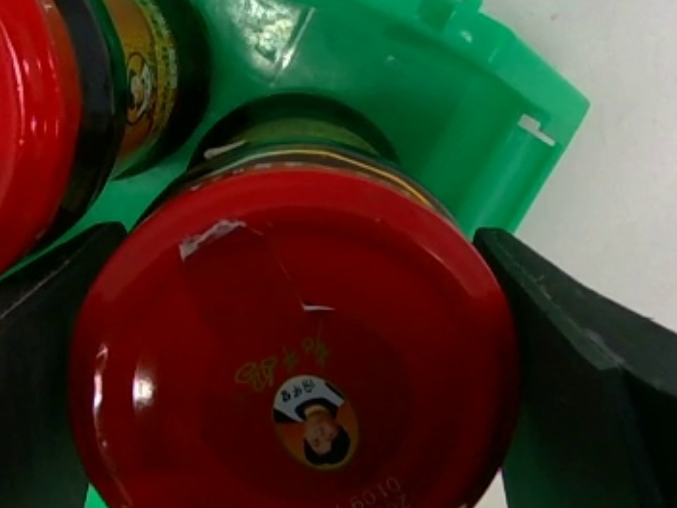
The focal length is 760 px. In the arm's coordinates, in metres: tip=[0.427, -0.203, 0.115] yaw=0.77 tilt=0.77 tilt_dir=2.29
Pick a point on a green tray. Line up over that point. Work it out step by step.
Green tray: pixel (308, 14)
Spot straight below the gripper: (301, 242)
Error right in the image ≈ 0.003 m
Error up in the image ≈ 0.050 m
Image right, in the arm's axes = (cos(yaw), sin(yaw)) = (cos(0.77), sin(0.77)) = (0.718, 0.696)
Image up, in the arm's axes = (-sin(yaw), cos(yaw)) = (-0.696, 0.718)
Move = error right × image right + error up × image up = 0.003 × (0.718, 0.696) + 0.050 × (-0.696, 0.718) = (-0.033, 0.038) m
Goal = tip + move = (0.427, -0.203) + (-0.033, 0.038) = (0.394, -0.165) m
Length of the move = √((-0.033)² + 0.038²) = 0.050 m
Already lined up (within 0.02 m)? 0.050 ≥ 0.02, so no
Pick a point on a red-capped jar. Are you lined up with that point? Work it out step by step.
Red-capped jar: pixel (295, 374)
Spot straight below the gripper: (301, 242)
Error right in the image ≈ -0.001 m
Error up in the image ≈ -0.007 m
Image right, in the arm's axes = (cos(yaw), sin(yaw)) = (cos(0.77), sin(0.77)) = (0.718, 0.696)
Image up, in the arm's axes = (-sin(yaw), cos(yaw)) = (-0.696, 0.718)
Move = error right × image right + error up × image up = -0.001 × (0.718, 0.696) + (-0.007) × (-0.696, 0.718) = (0.004, -0.006) m
Goal = tip + move = (0.427, -0.203) + (0.004, -0.006) = (0.431, -0.209) m
Length of the move = √(0.004² + (-0.006)²) = 0.007 m
Lined up (within 0.02 m)? 0.007 < 0.02, so yes
